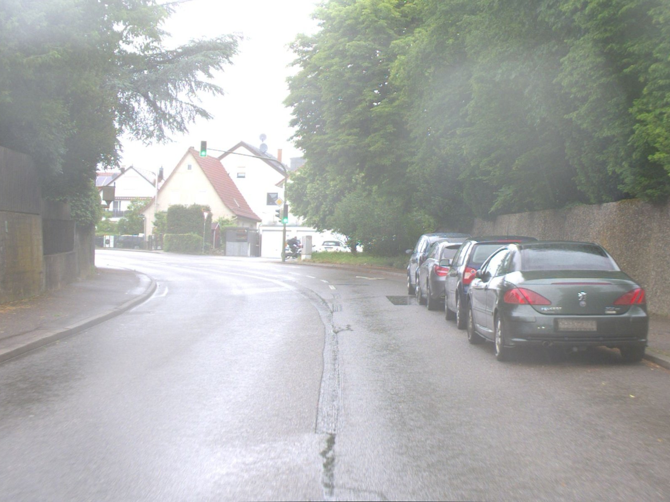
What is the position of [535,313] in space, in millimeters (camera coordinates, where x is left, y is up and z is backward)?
(-2269, -701, -16211)

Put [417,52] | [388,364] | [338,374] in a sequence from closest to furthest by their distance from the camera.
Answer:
[338,374] < [388,364] < [417,52]

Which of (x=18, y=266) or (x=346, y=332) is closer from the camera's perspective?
(x=346, y=332)

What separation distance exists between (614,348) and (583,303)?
0.69 metres

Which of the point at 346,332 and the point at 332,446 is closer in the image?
the point at 332,446

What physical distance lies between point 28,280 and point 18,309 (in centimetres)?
284

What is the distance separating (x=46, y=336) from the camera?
19.3 metres

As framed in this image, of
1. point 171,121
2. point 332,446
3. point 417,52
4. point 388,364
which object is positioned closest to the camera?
point 332,446

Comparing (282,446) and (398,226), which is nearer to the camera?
(282,446)

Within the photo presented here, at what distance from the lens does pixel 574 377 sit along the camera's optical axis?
50.1 ft

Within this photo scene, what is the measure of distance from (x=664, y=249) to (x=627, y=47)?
4.28 m

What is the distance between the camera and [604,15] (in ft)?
83.4

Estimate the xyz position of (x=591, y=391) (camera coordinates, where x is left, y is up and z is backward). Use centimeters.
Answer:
(-250, -136, -1391)

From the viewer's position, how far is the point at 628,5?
24743 mm

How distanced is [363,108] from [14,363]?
46976mm

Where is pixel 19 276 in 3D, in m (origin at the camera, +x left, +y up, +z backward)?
(5.93, -0.47, -27.05)

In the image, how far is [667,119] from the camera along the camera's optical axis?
24.5 metres

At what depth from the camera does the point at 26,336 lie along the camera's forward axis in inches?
757

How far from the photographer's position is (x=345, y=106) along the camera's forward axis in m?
62.4

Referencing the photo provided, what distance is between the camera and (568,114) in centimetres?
3192

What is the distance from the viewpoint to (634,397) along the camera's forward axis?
529 inches

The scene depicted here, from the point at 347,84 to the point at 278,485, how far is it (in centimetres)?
5437

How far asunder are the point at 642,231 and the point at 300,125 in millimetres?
38693
